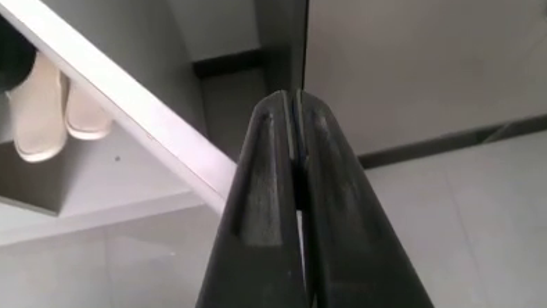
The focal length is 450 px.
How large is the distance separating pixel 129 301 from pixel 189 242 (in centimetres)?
18.0

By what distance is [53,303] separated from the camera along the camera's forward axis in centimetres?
99.3

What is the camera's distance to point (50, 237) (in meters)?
1.013

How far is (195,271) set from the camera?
0.985m

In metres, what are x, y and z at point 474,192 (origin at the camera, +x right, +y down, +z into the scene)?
(0.439, 0.082, 1.008)

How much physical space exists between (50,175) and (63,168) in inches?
1.10

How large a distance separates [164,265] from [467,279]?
2.126 feet

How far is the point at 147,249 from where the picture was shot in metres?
1.000

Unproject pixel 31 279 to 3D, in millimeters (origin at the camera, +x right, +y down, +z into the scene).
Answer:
(-543, 280, 1003)

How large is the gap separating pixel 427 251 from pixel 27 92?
825 mm

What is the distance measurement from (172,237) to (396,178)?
515 millimetres

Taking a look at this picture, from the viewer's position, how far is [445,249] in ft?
3.240

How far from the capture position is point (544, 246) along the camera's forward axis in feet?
3.230

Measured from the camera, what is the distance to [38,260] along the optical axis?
1.004 meters

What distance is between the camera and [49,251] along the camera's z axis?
1.005m

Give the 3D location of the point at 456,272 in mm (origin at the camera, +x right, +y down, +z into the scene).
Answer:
(385, 249, 978)

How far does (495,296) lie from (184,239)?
26.26 inches

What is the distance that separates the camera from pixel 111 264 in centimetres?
100.0
